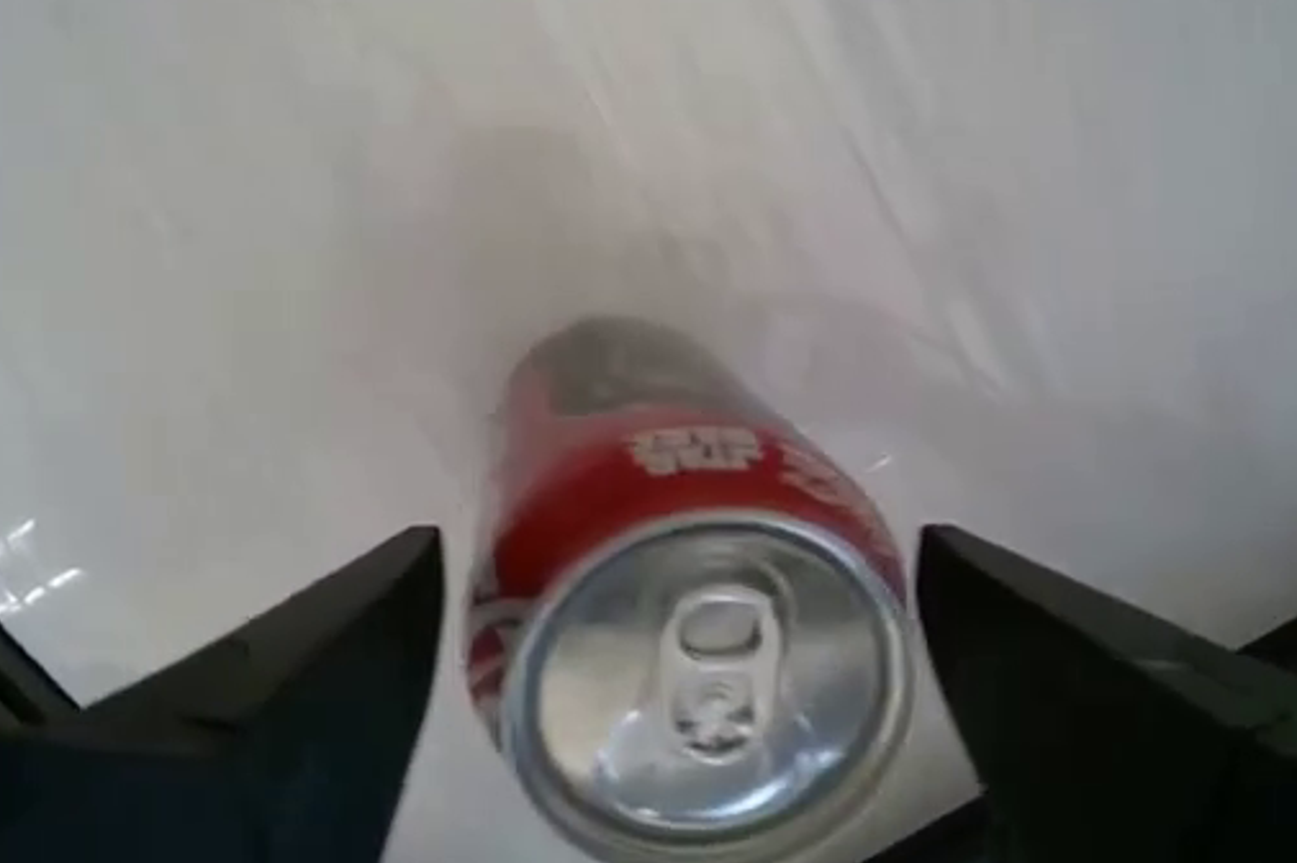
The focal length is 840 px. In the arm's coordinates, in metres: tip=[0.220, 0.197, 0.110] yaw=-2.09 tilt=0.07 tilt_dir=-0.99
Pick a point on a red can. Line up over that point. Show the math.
Red can: at (681, 615)
Spot straight below the gripper: (695, 564)
Offset right in the picture ~ -0.003 m
Offset up in the picture ~ -0.001 m
Picture right, in the arm's axes = (cos(yaw), sin(yaw)) = (cos(-2.09), sin(-2.09)) = (-0.496, -0.868)
Picture up, in the arm's axes = (-sin(yaw), cos(yaw)) = (0.868, -0.496)
Move = offset right * picture right + offset up * picture up = -0.003 * (-0.496, -0.868) + (-0.001) * (0.868, -0.496) = (0.001, 0.003) m
Target = tip + move = (0.220, 0.197) + (0.001, 0.003) = (0.221, 0.200) m
Distance to move = sqrt(0.001**2 + 0.003**2) = 0.003 m
Lined up to begin with (within 0.02 m)? 0.003 < 0.02, so yes
